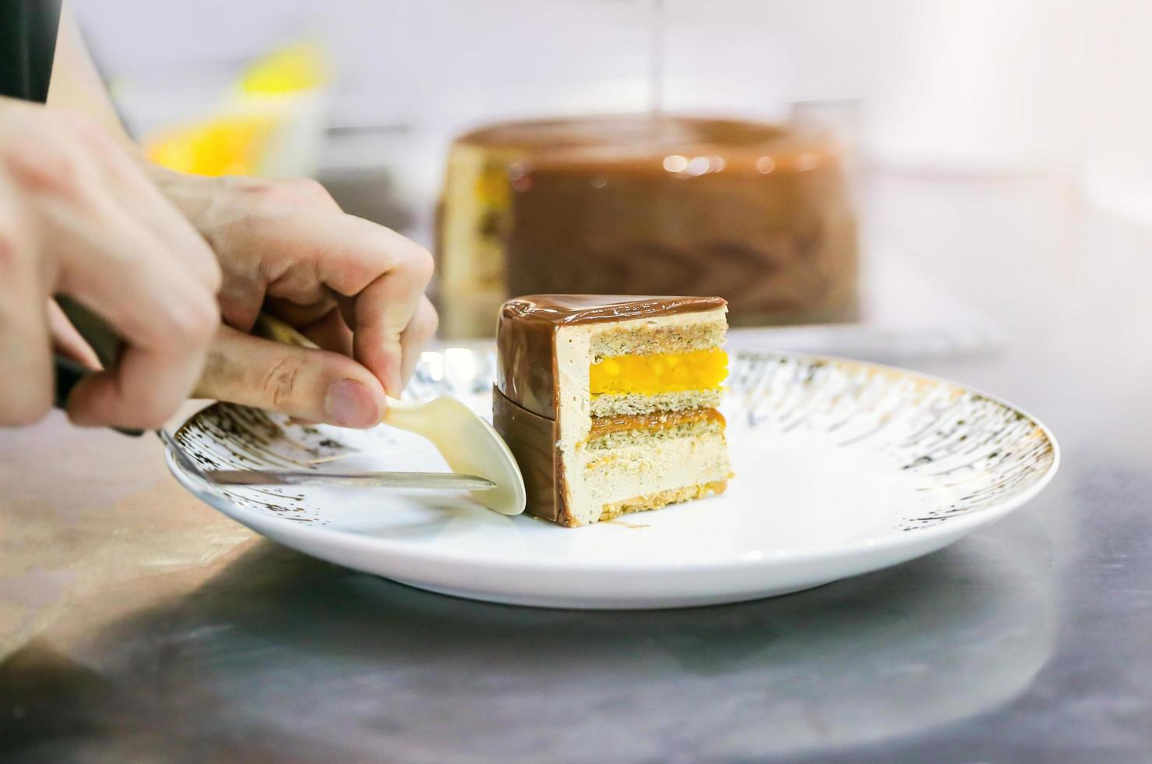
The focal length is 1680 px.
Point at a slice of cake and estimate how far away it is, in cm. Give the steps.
Pixel: (613, 401)
Edge pixels: (498, 373), (723, 426)
Apparent size = sqrt((723 - 498)^2 + (426 - 373)^2) = 231 px
Real size: about 7.1 cm
Distance from the camera = focal length * real size / apparent size = 1680 * 7.1 / 231 = 51.6 cm
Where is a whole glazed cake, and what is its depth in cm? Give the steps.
Pixel: (647, 216)
Edge pixels: (440, 212), (851, 219)
Apparent size = sqrt((851 - 440)^2 + (219 - 212)^2) = 411 px
Real size: about 18.5 cm
Distance from the camera = focal length * real size / apparent size = 1680 * 18.5 / 411 = 75.6 cm
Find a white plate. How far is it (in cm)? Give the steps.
Pixel: (735, 542)
Edge pixels: (196, 494), (1053, 467)
Apparent size = sqrt((1053 - 196)^2 + (494 - 467)^2) = 857 px
Real size: about 25.2 cm
Distance from the camera = focal length * real size / apparent size = 1680 * 25.2 / 857 = 49.4 cm
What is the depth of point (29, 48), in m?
0.532
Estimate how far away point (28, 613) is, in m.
0.444
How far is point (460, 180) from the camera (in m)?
0.814
